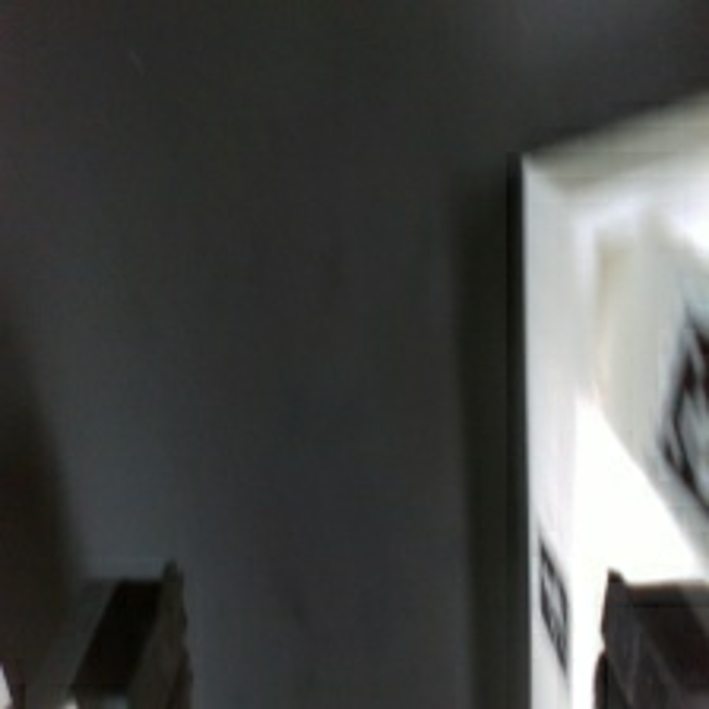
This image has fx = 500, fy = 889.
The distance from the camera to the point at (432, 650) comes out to 0.199 m.
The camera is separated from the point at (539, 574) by 0.185 m.
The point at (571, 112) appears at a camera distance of 0.161 m.
